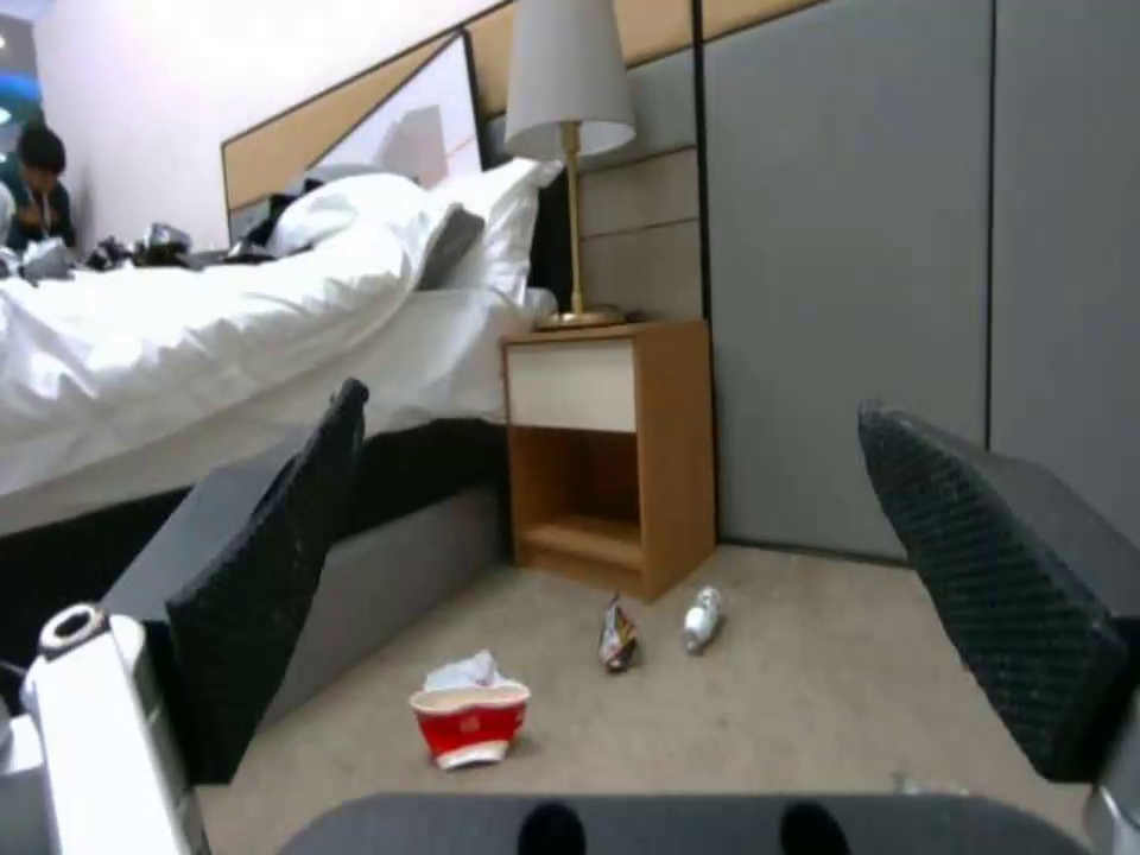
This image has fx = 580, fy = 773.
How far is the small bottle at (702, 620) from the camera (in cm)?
95.6
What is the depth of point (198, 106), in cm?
268.0
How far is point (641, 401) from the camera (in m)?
1.152
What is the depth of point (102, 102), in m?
3.296
